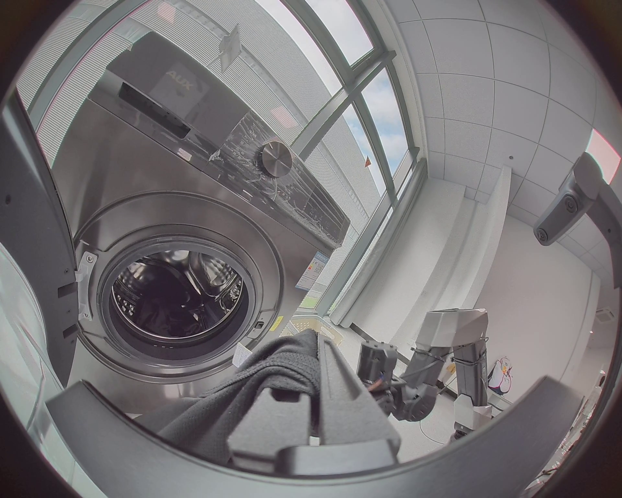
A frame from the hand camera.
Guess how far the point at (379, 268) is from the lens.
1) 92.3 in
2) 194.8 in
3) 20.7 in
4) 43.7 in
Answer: 1
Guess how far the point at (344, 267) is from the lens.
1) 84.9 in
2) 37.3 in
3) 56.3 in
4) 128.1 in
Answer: 1
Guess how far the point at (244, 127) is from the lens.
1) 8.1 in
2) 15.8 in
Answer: 1
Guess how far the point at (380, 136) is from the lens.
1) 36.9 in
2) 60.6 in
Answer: 2
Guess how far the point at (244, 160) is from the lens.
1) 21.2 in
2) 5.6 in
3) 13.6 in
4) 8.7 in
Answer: 4
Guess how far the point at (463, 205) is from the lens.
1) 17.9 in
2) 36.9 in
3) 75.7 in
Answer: 3
